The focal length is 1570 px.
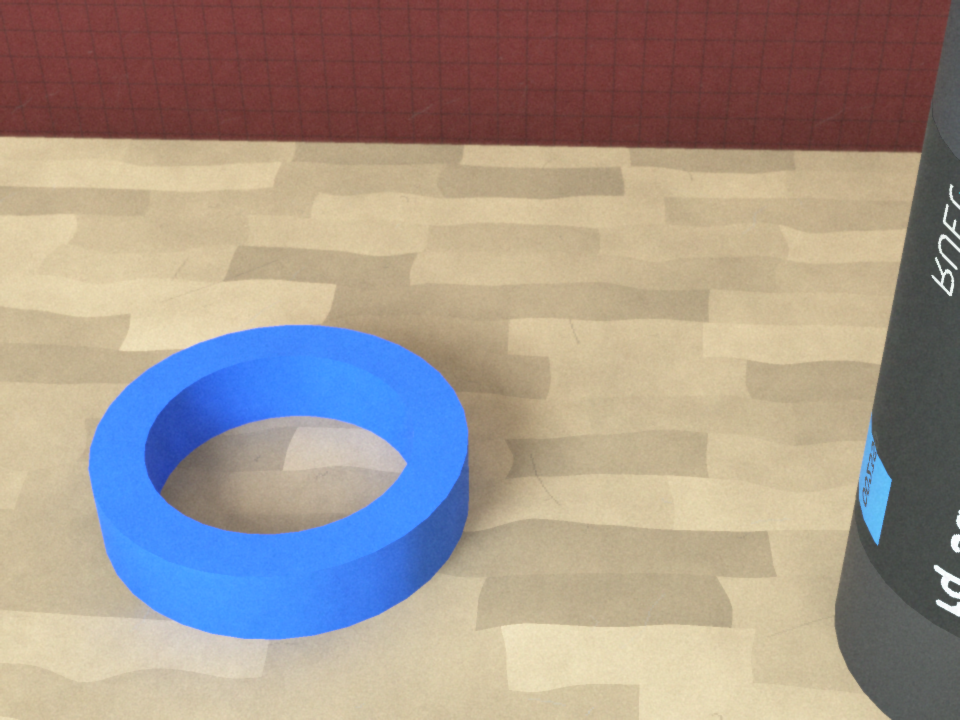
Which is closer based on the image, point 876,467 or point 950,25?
point 950,25

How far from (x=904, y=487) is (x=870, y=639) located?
5.2 centimetres

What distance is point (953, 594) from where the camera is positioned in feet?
1.177

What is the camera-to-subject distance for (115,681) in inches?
16.05

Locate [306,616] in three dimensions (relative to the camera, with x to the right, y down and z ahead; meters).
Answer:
(-0.046, 0.068, 0.414)

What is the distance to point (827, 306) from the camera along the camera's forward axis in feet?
1.742

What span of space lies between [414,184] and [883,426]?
270 millimetres

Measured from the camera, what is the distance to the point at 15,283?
54.6 centimetres

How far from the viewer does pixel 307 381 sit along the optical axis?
1.576 ft

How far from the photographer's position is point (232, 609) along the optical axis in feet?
1.352

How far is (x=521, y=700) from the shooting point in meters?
0.402

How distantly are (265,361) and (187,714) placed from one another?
11.8 cm

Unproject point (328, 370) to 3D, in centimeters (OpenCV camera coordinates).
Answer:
(-4.6, 0.3, 47.6)

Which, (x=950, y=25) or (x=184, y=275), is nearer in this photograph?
(x=950, y=25)

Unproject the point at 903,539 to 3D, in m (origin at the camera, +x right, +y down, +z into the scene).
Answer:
(0.099, 0.042, 0.366)

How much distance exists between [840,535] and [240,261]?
232 millimetres

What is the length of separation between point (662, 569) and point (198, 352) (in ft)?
0.505

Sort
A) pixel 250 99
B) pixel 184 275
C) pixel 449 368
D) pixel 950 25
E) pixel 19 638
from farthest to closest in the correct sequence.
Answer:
pixel 250 99
pixel 184 275
pixel 449 368
pixel 19 638
pixel 950 25

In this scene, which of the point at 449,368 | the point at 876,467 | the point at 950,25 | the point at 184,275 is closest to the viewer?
the point at 950,25

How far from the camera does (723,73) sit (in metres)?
0.885

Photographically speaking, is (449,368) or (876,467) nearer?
(876,467)

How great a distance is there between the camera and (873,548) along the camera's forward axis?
380 millimetres

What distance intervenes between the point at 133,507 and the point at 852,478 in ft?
0.682
